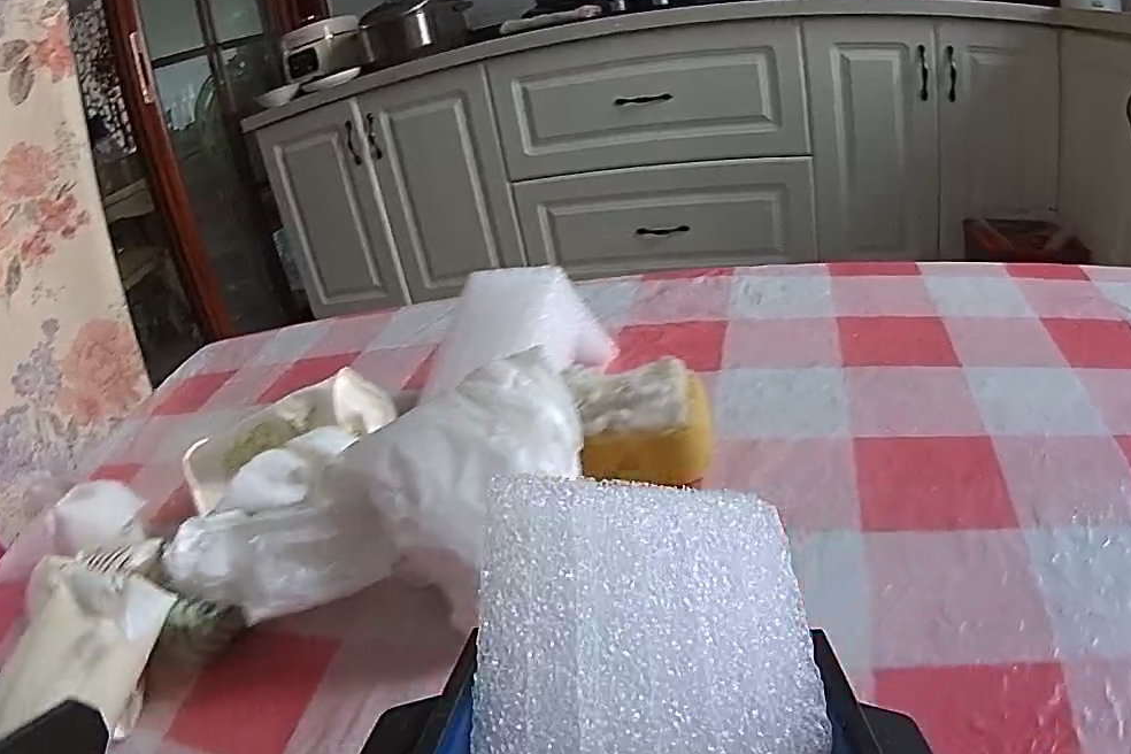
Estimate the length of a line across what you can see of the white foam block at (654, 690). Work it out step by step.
Real span ≈ 5.1 cm
Edge pixels: (476, 680), (823, 700)
Span in pixels = √((823 − 476)² + (700 − 680)²) = 348 px
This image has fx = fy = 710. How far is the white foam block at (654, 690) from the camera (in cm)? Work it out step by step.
Distance from the camera = focal length × real span ÷ span in pixels = 710 × 5.1 ÷ 348 = 10.4 cm
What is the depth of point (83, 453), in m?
0.615
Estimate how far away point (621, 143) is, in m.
1.534
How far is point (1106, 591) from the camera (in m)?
0.190
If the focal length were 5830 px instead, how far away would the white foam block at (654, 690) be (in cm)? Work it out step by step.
Distance from the camera = focal length × real span ÷ span in pixels = 5830 × 5.1 ÷ 348 = 85.4 cm
